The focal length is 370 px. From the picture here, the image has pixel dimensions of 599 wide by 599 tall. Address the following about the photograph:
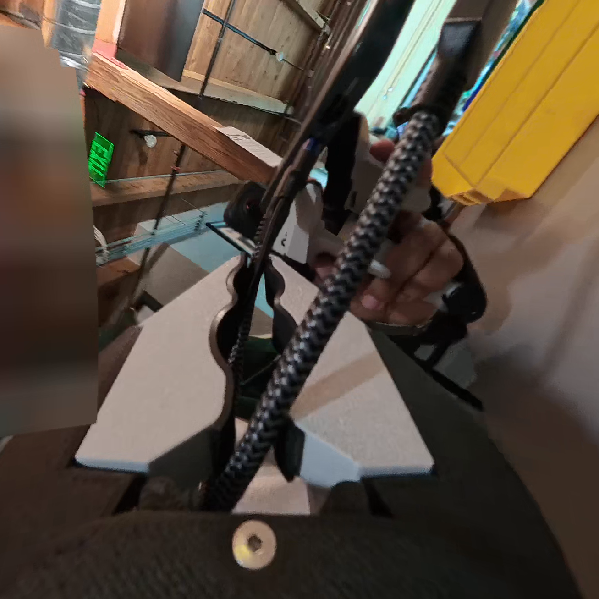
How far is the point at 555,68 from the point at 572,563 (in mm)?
416

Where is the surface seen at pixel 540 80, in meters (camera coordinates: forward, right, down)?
(0.379, 0.225, -0.211)

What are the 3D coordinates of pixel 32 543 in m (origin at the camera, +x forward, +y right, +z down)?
(0.050, -0.039, 0.035)

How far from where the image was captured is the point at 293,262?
214 millimetres

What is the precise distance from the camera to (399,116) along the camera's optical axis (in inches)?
3.38

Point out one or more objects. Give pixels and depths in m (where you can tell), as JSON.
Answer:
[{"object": "thinner cable", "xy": [245, 331]}, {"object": "yellow bin", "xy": [554, 40], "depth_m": 0.368}, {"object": "hub", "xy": [378, 30], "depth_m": 0.093}, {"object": "braided cable", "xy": [341, 268]}]

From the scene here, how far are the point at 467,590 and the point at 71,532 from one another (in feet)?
0.177

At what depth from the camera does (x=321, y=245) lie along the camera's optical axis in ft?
0.661

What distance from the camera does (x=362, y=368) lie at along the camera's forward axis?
0.085m

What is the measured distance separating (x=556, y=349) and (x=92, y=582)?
0.760 feet

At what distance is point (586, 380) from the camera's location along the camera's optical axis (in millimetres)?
181

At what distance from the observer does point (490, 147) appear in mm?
400

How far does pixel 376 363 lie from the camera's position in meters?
0.088

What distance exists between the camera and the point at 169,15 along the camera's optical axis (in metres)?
2.099
